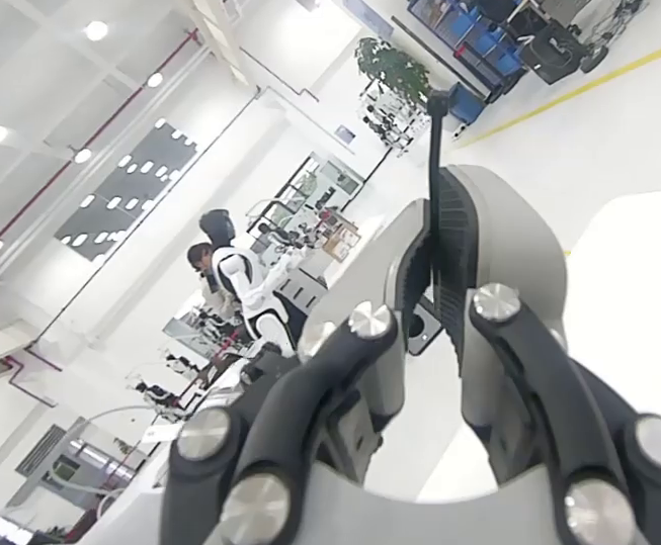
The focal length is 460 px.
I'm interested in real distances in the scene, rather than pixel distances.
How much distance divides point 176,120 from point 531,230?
756.6 centimetres

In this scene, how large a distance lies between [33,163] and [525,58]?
6.169 metres

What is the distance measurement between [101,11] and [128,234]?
290.5 cm

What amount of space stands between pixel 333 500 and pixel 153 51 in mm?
7706

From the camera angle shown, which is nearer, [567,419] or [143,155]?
[567,419]

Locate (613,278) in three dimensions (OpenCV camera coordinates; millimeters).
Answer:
(366, 10, 526)

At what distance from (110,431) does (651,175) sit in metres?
6.722

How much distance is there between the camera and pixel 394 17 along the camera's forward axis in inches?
169.70

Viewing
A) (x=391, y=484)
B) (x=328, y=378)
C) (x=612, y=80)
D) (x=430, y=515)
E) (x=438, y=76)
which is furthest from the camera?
(x=438, y=76)

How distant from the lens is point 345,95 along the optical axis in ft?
21.407

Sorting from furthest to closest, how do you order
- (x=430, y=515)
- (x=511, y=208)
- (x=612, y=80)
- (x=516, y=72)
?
1. (x=516, y=72)
2. (x=612, y=80)
3. (x=511, y=208)
4. (x=430, y=515)

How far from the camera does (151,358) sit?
715.3cm

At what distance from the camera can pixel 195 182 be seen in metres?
7.010

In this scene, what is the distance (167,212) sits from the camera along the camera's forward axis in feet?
23.134

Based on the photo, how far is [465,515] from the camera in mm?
62

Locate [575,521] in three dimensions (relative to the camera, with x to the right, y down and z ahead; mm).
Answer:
(31, 31, 57)

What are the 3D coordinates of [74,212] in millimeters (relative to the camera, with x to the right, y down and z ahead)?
(-3377, -930, 7088)

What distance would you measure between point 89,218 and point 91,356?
72.86 inches

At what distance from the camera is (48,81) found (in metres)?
5.809

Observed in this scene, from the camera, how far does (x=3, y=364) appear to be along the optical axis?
700.4 cm

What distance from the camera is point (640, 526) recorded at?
0.060m

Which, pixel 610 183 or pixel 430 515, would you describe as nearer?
pixel 430 515

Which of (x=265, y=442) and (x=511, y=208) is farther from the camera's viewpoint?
(x=511, y=208)
